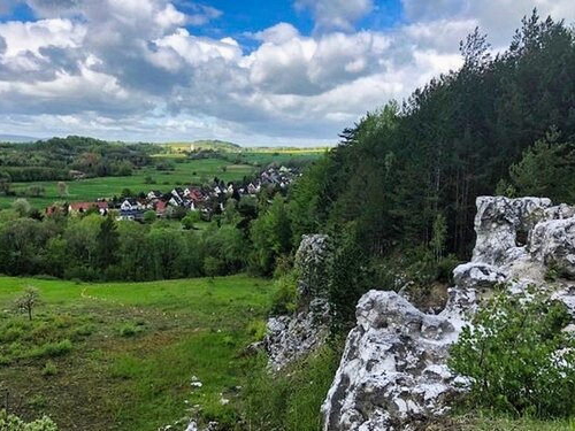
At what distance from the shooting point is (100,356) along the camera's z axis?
3882 cm

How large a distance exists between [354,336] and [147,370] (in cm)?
2363

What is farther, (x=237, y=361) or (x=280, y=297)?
(x=280, y=297)

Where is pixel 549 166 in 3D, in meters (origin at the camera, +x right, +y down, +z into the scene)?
(18.10, -3.42, 35.30)

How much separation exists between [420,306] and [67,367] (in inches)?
1020

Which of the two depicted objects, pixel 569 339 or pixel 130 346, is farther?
pixel 130 346

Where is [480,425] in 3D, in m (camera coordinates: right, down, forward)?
(3.33, 3.64, 8.76)

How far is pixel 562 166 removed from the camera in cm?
3799

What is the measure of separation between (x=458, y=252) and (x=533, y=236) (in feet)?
68.5

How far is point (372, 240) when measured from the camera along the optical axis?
47192 millimetres

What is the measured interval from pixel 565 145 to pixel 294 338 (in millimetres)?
23624

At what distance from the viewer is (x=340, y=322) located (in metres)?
29.8

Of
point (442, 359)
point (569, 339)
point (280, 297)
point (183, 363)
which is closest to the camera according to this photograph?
point (569, 339)

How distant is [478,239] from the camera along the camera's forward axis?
2744 cm

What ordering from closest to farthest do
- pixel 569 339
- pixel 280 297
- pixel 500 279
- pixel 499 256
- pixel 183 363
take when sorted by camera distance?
1. pixel 569 339
2. pixel 500 279
3. pixel 499 256
4. pixel 183 363
5. pixel 280 297

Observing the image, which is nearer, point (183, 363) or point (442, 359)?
point (442, 359)

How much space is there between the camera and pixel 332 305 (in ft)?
102

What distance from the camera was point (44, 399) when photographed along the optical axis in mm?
30657

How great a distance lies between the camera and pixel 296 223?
216ft

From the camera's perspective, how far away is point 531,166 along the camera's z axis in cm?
3392

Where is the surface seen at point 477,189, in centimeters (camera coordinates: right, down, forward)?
(1593, -221, 4247)

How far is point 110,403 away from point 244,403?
8594 millimetres

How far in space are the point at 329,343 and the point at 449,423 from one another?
64.7 ft
